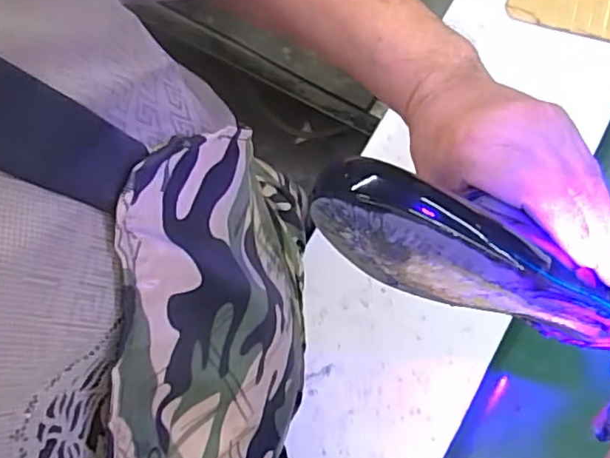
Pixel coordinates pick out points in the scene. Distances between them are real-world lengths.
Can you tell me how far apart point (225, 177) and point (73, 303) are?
0.304 ft

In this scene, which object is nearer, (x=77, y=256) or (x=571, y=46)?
(x=77, y=256)

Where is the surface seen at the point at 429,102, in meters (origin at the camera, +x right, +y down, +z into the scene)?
(0.074, -0.076, 0.335)

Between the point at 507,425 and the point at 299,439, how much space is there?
0.237m

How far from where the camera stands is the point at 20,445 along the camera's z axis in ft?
0.689

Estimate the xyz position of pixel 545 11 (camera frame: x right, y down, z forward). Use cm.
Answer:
(31.2, -28.3, 70.2)

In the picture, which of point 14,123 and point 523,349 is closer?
point 14,123

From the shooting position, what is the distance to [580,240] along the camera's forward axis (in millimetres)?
264

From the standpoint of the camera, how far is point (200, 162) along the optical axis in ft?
0.835

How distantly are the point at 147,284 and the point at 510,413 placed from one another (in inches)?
21.70

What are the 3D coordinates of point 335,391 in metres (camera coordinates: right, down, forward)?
(0.036, 0.176, 0.644)

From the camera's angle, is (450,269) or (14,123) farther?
(450,269)

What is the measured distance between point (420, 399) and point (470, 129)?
1.348 feet

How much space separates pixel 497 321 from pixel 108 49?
506 millimetres

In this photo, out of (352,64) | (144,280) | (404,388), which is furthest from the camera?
(404,388)

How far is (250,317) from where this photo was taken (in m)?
0.304

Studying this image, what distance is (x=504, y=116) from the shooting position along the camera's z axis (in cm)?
28.5

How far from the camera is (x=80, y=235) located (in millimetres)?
208

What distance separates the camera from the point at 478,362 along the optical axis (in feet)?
2.021

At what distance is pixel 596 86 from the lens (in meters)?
0.691

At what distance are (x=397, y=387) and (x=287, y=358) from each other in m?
0.308

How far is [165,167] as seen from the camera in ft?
0.775

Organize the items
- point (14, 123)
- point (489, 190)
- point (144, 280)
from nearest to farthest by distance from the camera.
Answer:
point (14, 123), point (144, 280), point (489, 190)
